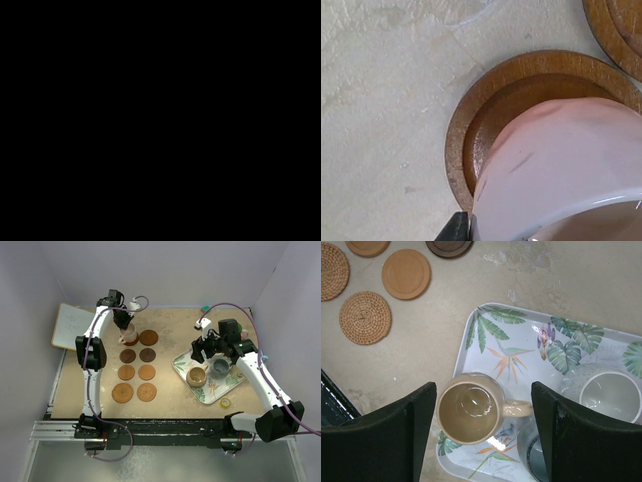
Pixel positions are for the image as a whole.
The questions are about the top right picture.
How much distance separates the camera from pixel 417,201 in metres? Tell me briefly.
Looking through the camera, pixel 417,201 is about 0.228 metres away.
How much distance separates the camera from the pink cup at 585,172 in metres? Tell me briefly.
Looking through the camera, the pink cup at 585,172 is about 0.096 metres away.
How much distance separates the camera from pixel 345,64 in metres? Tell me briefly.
Looking through the camera, pixel 345,64 is about 0.214 metres away.
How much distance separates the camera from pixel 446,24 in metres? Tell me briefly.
Looking through the camera, pixel 446,24 is about 0.201 metres away.
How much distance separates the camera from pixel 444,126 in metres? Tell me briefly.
Looking through the camera, pixel 444,126 is about 0.214 metres away.
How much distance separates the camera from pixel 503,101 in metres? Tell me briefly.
Looking through the camera, pixel 503,101 is about 0.196 metres away.
